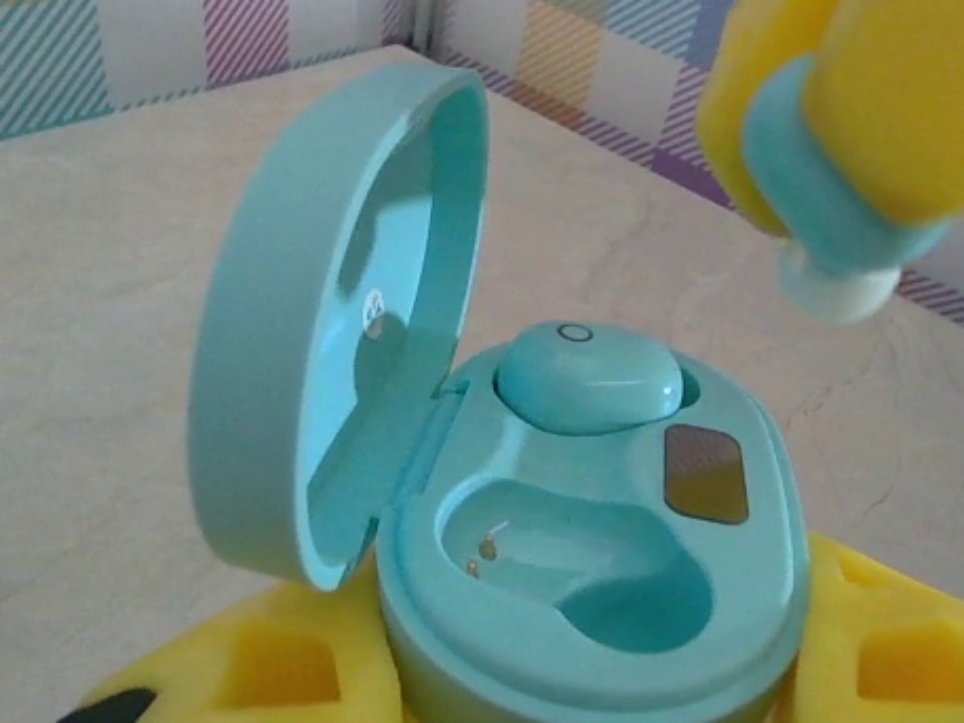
> how long the earbud at (572, 376) is?
[a] 0.045 metres
[b] 0.021 metres
b
> What's the distance to the charging case at (576, 502) from the camera position?
[a] 0.079 metres
[b] 0.023 metres
[c] 0.013 metres
[d] 0.043 metres
a
> For this image, determine the depth of the lid at (353, 173).
[a] 0.060 metres
[b] 0.112 metres
[c] 0.032 metres
a
